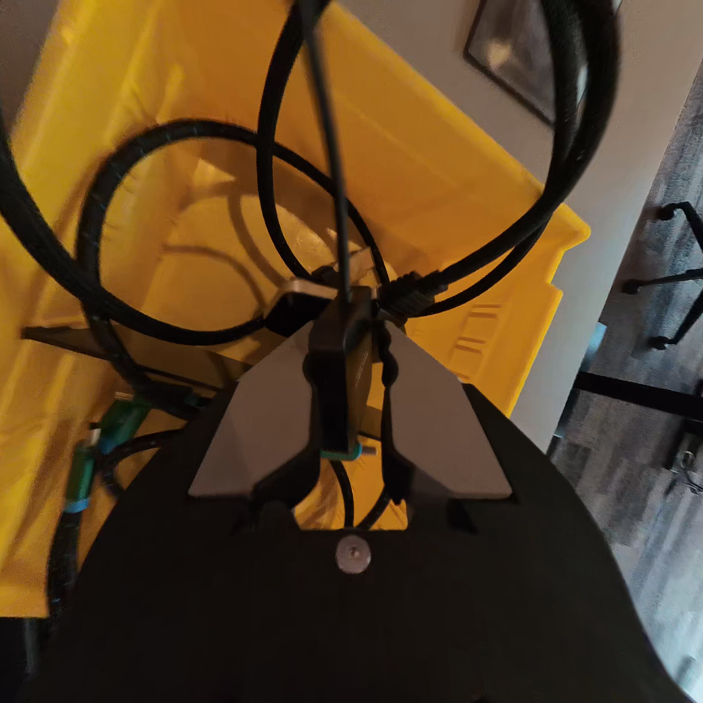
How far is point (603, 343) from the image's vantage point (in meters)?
1.422

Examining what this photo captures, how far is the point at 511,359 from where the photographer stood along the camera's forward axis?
0.531 feet

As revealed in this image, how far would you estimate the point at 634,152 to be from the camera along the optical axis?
28.8 cm

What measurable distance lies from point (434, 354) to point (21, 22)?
0.291m

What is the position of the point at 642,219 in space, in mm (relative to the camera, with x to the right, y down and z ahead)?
(1360, -615, 1377)

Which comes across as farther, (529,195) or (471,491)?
(529,195)

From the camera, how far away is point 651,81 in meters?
0.279

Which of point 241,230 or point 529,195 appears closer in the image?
point 529,195

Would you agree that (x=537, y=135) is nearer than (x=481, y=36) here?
No

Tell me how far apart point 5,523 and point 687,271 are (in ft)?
7.495

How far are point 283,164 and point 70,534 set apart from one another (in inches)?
9.29

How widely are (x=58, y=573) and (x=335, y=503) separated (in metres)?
0.168

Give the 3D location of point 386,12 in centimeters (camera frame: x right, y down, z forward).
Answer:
(2.4, -22.9, 20.0)

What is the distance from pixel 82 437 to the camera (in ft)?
0.536

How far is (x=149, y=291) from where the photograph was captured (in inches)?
7.02

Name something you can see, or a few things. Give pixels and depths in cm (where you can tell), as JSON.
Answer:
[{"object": "thin black cable", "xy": [331, 152]}, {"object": "bin", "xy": [418, 171], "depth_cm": 15.2}, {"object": "switch", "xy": [334, 380], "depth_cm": 10.1}]

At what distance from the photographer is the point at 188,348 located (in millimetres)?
141

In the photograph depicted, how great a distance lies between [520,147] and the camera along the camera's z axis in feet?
0.817
